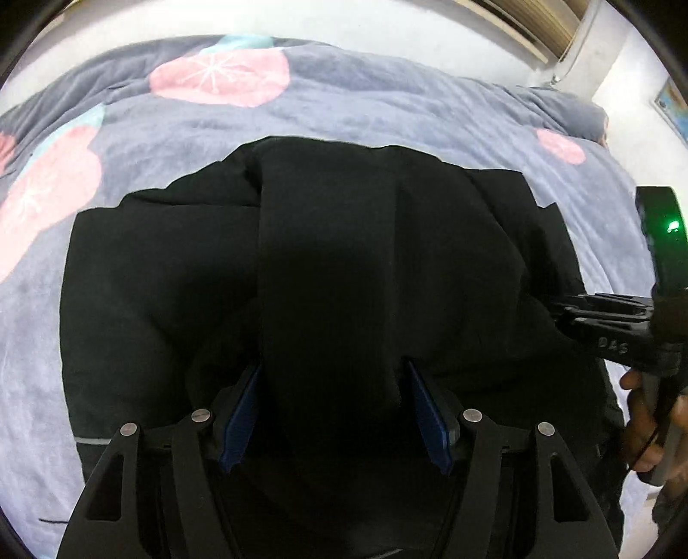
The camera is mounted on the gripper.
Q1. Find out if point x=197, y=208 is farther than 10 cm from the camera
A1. Yep

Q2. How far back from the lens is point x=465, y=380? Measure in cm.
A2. 12.4 cm

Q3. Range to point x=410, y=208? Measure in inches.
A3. 5.2 in

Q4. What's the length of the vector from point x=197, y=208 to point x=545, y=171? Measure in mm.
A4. 542 mm

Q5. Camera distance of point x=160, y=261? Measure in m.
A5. 0.127 m

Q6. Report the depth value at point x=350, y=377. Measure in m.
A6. 0.101 m

